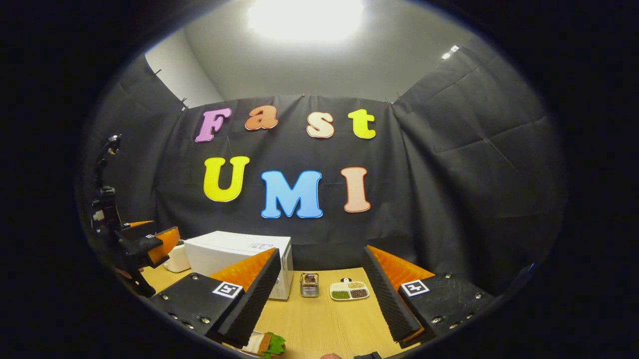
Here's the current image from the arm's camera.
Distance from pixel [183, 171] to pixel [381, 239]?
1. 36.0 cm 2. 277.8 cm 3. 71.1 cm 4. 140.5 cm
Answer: 4. 140.5 cm
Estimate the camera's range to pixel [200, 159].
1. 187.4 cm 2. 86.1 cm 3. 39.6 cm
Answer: 2. 86.1 cm
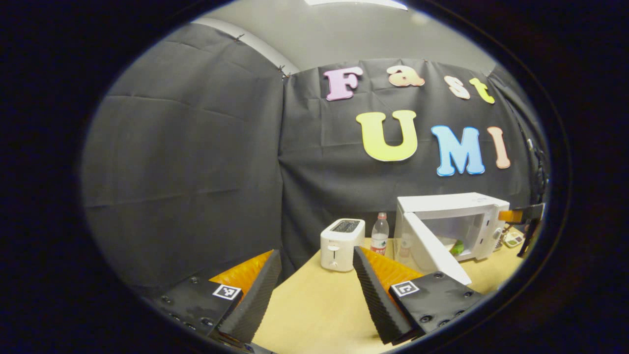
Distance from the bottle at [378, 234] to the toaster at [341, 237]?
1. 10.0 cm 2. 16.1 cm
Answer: 2. 16.1 cm
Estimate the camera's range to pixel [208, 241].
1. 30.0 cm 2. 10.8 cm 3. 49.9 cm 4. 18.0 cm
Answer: 3. 49.9 cm
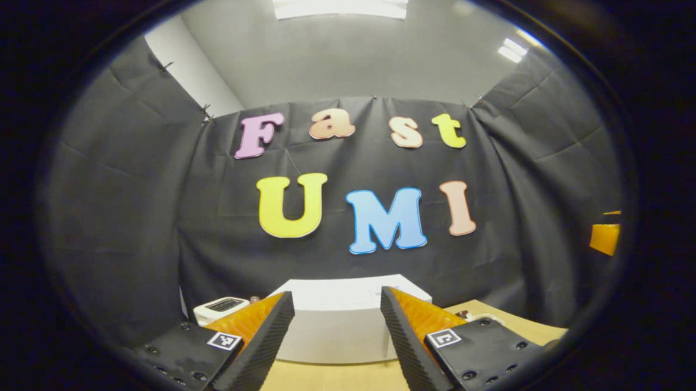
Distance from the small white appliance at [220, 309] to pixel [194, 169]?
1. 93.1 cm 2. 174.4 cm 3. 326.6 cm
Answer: 1. 93.1 cm
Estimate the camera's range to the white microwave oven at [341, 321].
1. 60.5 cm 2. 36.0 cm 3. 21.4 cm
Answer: 2. 36.0 cm
